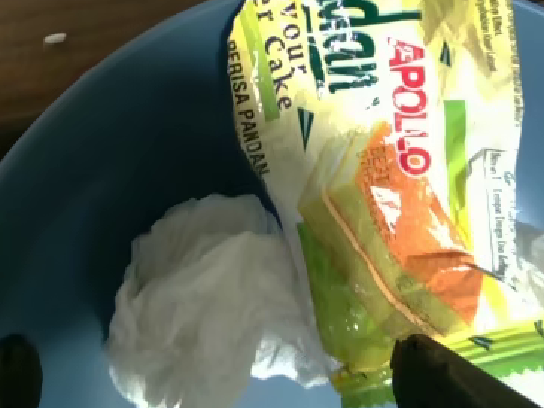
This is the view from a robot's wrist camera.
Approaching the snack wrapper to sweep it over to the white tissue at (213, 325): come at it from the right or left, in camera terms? right
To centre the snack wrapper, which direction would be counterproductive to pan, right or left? left
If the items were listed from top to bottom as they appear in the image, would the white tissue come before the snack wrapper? no
